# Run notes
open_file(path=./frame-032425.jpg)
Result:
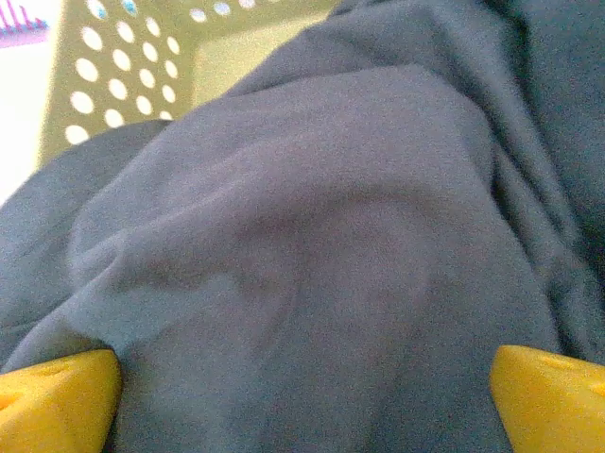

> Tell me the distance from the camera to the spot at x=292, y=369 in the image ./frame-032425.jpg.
8.5 centimetres
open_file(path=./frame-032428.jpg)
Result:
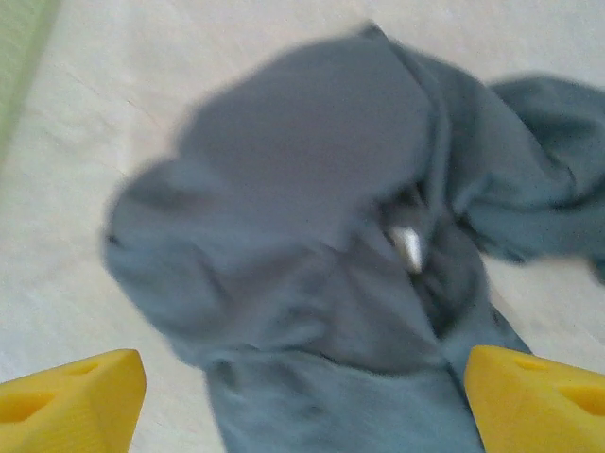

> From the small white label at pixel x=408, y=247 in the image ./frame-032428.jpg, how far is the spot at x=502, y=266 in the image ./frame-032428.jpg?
7.3 centimetres
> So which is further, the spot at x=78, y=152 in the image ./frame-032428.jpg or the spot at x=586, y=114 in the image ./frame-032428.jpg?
the spot at x=78, y=152 in the image ./frame-032428.jpg
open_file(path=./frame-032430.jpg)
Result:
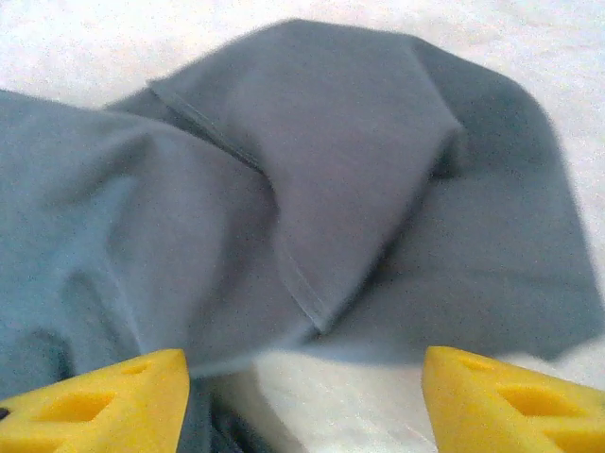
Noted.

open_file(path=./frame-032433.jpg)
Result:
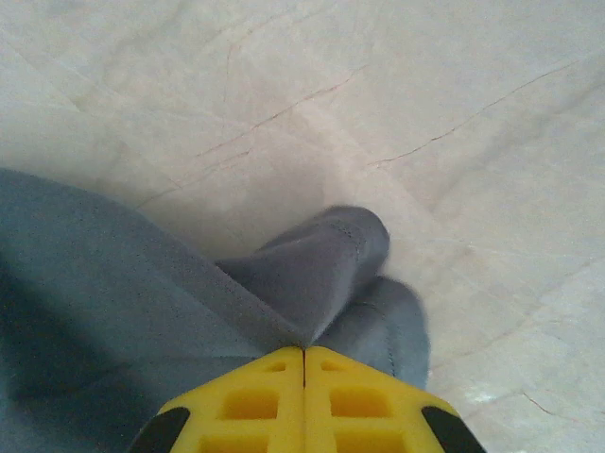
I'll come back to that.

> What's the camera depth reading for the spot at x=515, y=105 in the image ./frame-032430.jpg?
12.0 centimetres
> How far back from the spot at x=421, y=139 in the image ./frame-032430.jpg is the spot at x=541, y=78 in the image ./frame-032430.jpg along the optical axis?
2.1 centimetres
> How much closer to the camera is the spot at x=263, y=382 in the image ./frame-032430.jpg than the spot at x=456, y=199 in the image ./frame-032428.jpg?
5.7 centimetres
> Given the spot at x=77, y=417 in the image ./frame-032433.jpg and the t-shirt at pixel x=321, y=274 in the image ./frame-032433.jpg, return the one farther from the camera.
the spot at x=77, y=417 in the image ./frame-032433.jpg
